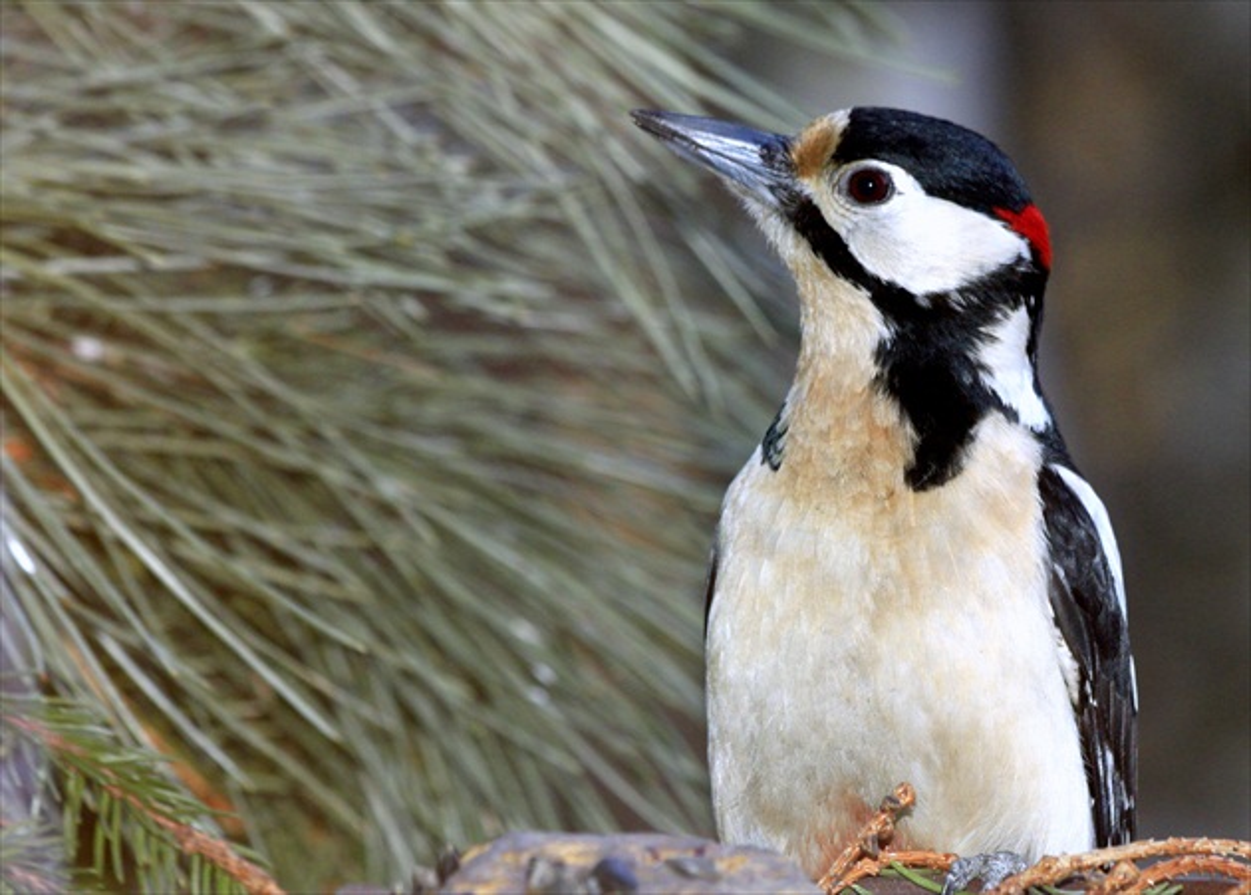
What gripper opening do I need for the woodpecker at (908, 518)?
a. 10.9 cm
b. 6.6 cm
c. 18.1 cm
b
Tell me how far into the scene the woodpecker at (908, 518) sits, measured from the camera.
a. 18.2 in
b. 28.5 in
a
